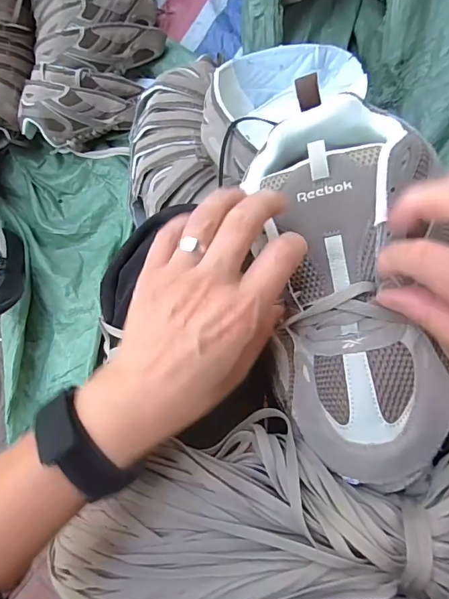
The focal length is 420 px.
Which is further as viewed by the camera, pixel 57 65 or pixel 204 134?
pixel 57 65

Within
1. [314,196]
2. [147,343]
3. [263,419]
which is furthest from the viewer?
[263,419]

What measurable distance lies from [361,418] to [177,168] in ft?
1.55

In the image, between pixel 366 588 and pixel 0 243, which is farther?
pixel 0 243

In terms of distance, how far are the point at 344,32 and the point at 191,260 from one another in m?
0.78

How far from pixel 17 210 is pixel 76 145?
0.19 m

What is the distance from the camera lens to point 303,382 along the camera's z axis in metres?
0.31

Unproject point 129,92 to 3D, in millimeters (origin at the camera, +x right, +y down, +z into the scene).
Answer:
(-175, -377, 744)

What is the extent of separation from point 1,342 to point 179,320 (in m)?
0.66

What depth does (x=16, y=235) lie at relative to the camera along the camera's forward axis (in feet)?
2.52

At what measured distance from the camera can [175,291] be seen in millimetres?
227

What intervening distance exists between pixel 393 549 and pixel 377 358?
110 millimetres

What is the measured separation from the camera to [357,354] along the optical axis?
280mm

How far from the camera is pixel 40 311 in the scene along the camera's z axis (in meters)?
0.78

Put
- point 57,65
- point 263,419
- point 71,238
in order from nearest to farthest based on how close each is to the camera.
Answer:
point 263,419 → point 57,65 → point 71,238

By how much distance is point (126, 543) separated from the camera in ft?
0.93

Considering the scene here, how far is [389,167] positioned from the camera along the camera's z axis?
0.26 metres

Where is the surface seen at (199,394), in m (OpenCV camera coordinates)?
(-0.015, 0.053, 0.230)

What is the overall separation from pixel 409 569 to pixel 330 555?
45 mm

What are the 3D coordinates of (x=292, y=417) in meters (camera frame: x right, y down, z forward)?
(0.049, 0.088, 0.320)

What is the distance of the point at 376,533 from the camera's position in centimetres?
25.9

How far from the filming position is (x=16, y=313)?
74.0 cm

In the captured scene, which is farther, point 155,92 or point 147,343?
point 155,92
